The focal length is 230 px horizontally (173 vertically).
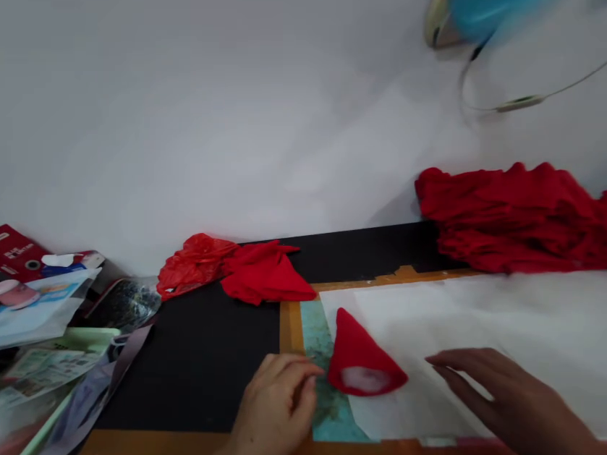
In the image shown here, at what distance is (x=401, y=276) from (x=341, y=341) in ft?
0.801

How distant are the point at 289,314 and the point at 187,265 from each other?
330 mm

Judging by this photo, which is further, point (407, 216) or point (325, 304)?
point (407, 216)

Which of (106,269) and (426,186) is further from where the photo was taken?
(106,269)

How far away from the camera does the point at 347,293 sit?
0.483 m

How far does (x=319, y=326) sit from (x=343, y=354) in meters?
0.089

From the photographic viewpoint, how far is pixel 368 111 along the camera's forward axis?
49.4 cm

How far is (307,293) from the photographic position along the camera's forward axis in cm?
46.3

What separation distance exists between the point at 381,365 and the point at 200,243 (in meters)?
0.526

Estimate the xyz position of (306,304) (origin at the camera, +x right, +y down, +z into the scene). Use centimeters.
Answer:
(0.3, 21.2, 46.1)

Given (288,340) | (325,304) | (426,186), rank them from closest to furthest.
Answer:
(288,340) < (325,304) < (426,186)

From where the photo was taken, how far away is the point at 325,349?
37.3 centimetres

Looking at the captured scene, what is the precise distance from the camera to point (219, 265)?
22.69 inches

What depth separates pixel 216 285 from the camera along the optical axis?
53.1 cm

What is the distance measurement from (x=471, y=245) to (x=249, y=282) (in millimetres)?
437

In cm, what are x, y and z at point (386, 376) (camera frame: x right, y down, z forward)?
(10.9, 26.7, 31.0)

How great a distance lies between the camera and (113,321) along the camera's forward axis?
670mm

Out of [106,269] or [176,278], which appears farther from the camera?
[106,269]

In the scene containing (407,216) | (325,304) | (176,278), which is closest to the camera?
(325,304)

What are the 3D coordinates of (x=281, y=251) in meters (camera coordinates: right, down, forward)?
(-0.060, 0.082, 0.582)

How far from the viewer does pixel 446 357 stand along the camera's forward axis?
0.910ft

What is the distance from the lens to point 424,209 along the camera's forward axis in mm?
613

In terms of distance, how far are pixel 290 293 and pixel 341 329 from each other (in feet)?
0.400
